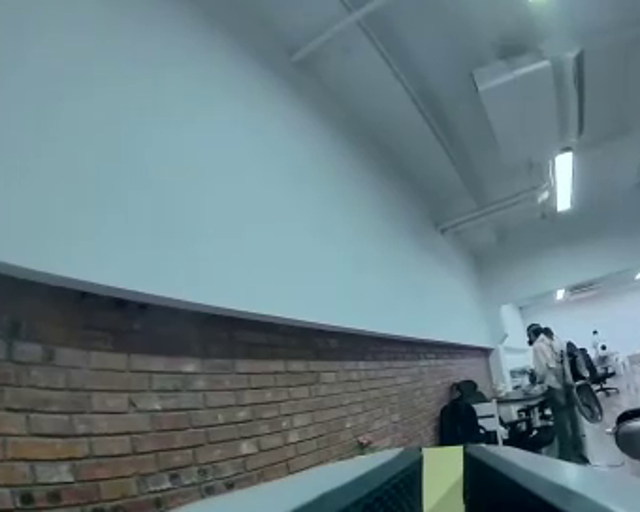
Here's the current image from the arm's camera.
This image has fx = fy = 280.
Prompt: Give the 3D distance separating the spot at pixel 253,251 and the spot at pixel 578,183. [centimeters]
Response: Somewhere around 379.1cm.

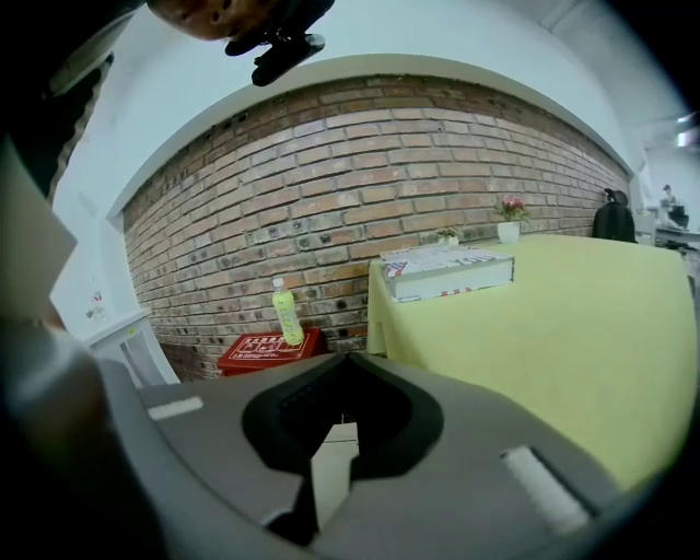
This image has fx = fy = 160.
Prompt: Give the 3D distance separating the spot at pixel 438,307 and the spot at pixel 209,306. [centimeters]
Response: Somewhere around 87.9cm.

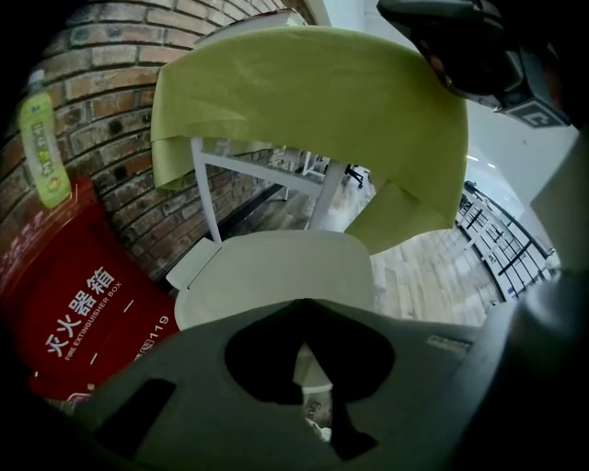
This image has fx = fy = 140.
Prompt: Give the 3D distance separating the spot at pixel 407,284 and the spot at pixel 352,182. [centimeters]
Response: Somewhere around 155.4cm.

